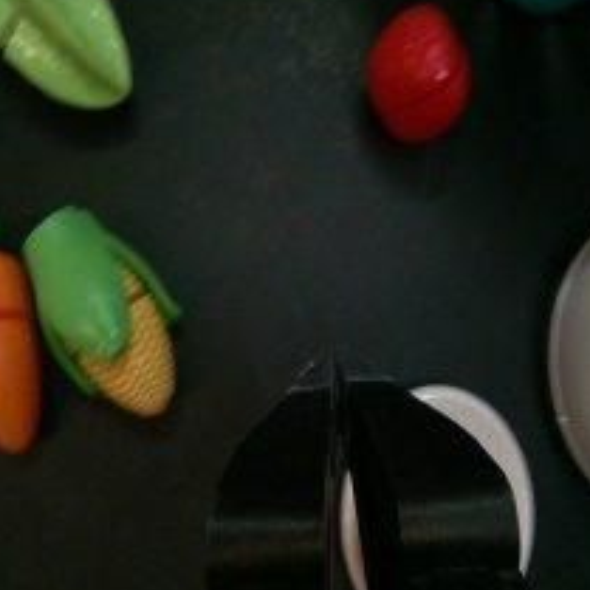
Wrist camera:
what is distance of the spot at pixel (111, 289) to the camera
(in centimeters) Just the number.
19.0
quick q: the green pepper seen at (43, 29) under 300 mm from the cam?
Yep
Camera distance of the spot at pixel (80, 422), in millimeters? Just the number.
212
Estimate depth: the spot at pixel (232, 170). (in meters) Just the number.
0.228
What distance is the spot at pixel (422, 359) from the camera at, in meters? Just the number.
0.227
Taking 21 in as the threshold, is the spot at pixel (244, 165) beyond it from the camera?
Nope
